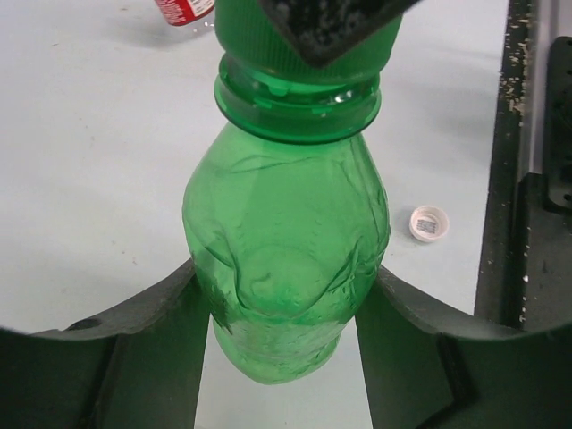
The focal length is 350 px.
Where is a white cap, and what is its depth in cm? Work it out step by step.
Pixel: (430, 221)
Edges: (409, 223), (449, 223)
Apparent span = 449 - 409 = 40 px
Actual span ~ 3.2 cm
Distance from the camera = focal length * actual span / apparent span = 350 * 3.2 / 40 = 28.0 cm
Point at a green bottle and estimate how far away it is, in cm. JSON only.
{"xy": [284, 207], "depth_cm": 8.3}
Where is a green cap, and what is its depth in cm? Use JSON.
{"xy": [247, 35], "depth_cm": 5.8}
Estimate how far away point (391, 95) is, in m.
0.36
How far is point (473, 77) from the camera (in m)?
0.36
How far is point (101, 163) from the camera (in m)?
0.36
